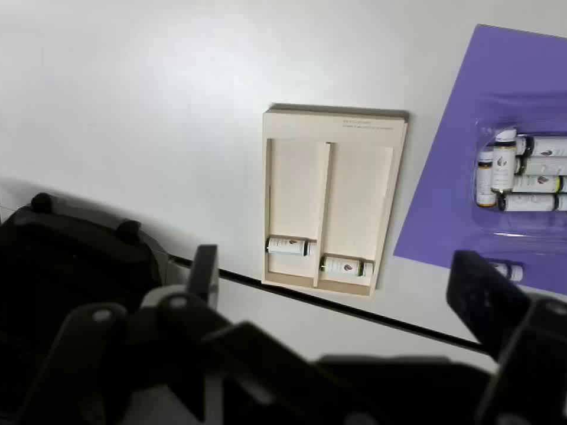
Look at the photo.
Query: Is the purple sheet at (447, 183) less than 60 inches out from the lens?
Result: Yes.
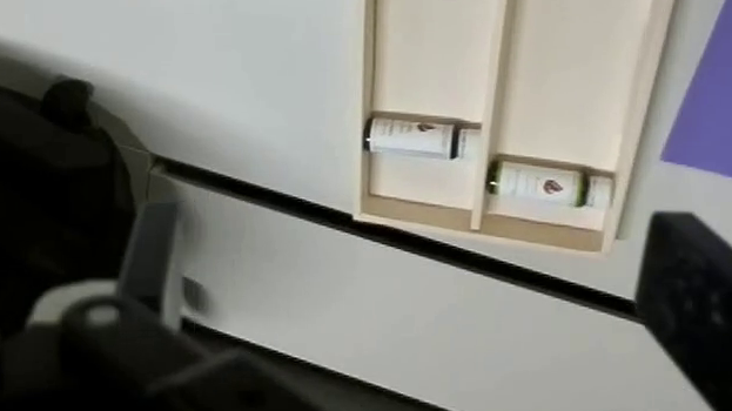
Query: Is the point at (394, 275) less than 60 inches out from the lens?
Result: Yes.
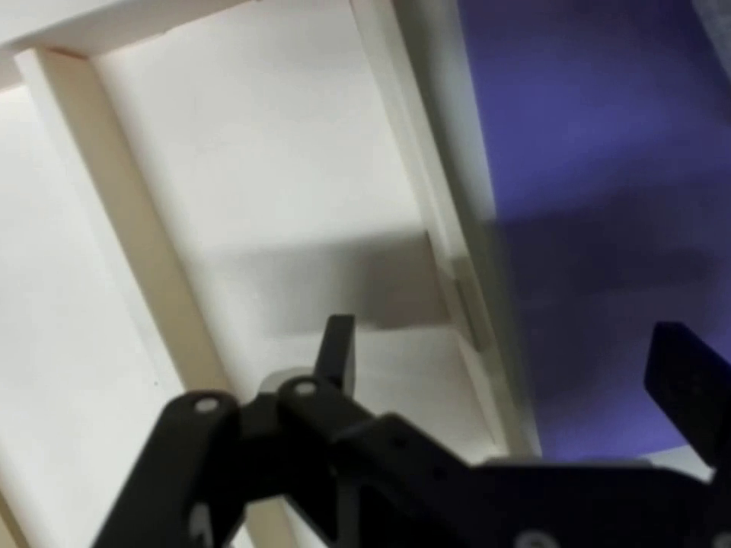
Query: Is the purple mat at (596, 190) less than 10 inches out from the lens?
Result: Yes.
